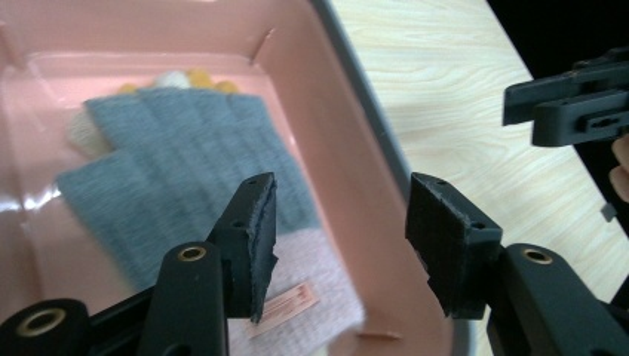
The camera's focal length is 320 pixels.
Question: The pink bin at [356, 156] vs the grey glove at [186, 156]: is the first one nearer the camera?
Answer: nope

